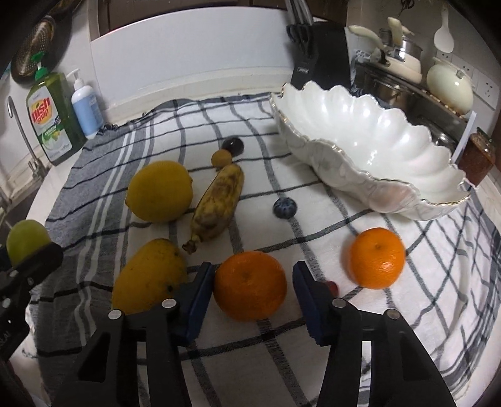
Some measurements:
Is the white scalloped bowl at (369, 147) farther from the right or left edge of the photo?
left

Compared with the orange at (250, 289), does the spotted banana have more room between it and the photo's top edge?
no

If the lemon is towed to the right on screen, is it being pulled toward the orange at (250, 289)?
yes

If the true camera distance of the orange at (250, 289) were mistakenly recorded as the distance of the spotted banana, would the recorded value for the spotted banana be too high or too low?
too low

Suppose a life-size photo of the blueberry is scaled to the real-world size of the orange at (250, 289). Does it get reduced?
no

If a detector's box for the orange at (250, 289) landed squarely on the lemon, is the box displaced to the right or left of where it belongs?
left

